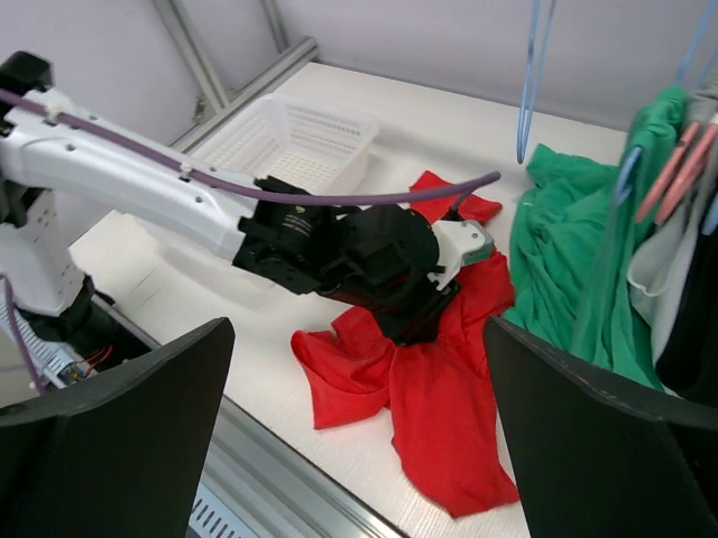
> Can you tell me which is farther away, the point at [325, 218] or the point at [213, 463]?
A) the point at [325, 218] B) the point at [213, 463]
B) the point at [213, 463]
> Does the point at [190, 109] lie farther from the camera than the point at [574, 222]?
A) Yes B) No
A) Yes
> the depth at the point at [698, 131]?
A) 23.9 cm B) 16.0 cm
A) 23.9 cm
> Hey, which is nearer the camera, the point at [406, 439] or the point at [327, 151]?
A) the point at [406, 439] B) the point at [327, 151]
A) the point at [406, 439]
